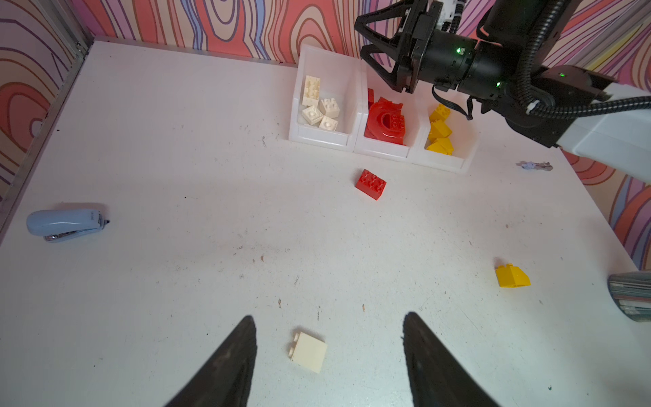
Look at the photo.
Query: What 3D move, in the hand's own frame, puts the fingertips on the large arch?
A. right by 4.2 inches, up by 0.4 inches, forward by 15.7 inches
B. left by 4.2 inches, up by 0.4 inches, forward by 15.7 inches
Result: A
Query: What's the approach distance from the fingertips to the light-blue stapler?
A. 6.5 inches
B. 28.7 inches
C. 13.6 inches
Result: A
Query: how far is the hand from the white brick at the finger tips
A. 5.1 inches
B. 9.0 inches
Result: B
